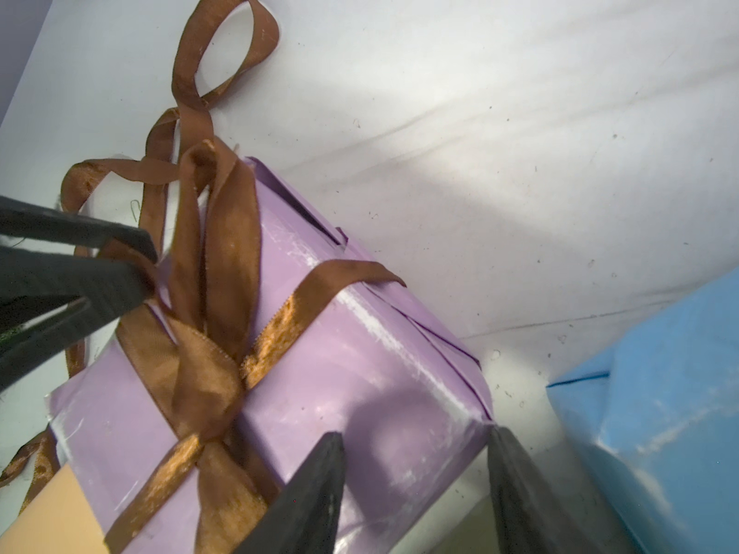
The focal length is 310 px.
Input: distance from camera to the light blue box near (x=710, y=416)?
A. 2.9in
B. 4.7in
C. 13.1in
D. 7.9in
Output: A.
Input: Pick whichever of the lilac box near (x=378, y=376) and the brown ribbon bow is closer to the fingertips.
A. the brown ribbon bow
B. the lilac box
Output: B.
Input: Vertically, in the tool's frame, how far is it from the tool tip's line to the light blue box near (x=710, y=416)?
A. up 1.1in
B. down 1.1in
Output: A.
